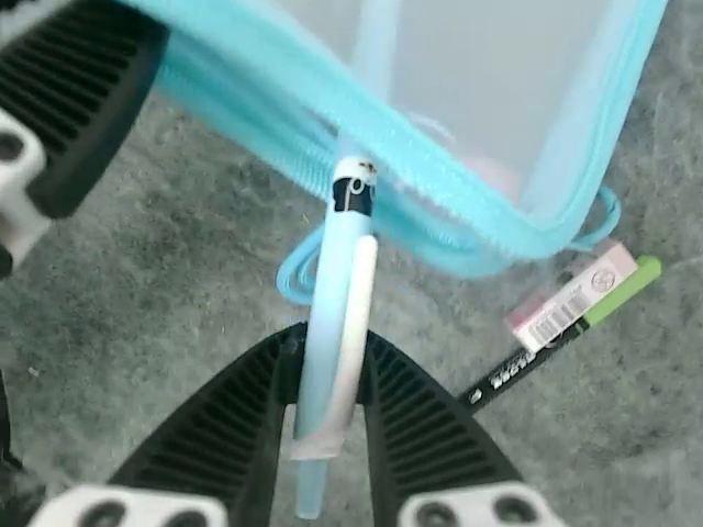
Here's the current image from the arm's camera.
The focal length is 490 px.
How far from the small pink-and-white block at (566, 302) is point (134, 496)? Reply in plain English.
I get 19.0 centimetres.
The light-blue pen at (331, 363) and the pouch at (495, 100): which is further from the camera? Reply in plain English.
The farther one is the pouch.
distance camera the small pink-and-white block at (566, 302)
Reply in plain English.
21.7 centimetres or so.
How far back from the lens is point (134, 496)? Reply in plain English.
Maybe 7.3 centimetres.
